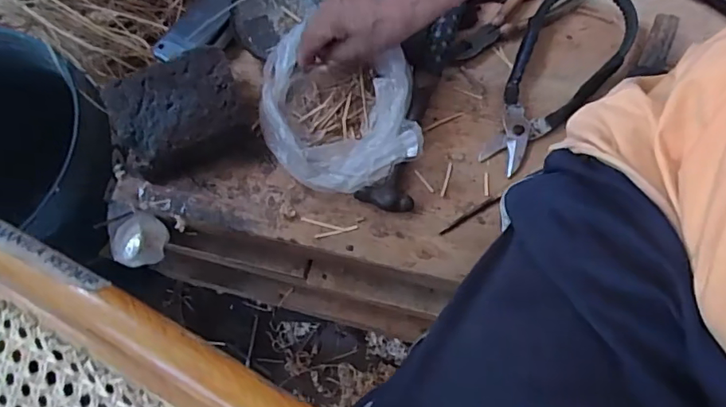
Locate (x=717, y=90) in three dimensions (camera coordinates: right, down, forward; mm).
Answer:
(191, -61, 276)

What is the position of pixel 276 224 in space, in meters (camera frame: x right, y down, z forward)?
(-0.081, 0.020, 0.480)

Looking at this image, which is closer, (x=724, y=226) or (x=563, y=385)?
(x=724, y=226)

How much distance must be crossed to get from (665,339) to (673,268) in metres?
0.041

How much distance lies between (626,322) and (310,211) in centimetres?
28.3

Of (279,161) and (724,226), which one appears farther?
(279,161)

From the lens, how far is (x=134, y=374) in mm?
276

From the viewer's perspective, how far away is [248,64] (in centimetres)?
54.0

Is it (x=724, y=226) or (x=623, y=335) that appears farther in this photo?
(x=623, y=335)

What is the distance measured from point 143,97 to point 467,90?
31.2 centimetres

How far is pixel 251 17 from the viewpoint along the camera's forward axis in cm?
52.6

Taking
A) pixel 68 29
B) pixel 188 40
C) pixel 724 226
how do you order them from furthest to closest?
pixel 68 29 > pixel 188 40 > pixel 724 226

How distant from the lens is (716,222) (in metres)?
0.256

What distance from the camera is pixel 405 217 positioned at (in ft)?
1.557

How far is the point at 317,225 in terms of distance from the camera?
0.479 m

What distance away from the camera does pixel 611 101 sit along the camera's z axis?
36.1cm

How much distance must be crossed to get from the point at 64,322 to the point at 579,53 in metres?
0.507

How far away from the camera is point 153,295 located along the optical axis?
2.569ft

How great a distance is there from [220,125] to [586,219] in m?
0.317

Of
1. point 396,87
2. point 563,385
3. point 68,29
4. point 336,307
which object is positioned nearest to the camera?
point 563,385

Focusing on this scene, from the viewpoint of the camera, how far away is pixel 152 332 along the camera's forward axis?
27.6 centimetres

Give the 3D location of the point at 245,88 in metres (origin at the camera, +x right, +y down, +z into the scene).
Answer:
(-0.122, -0.119, 0.532)

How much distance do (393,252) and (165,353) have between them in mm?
239
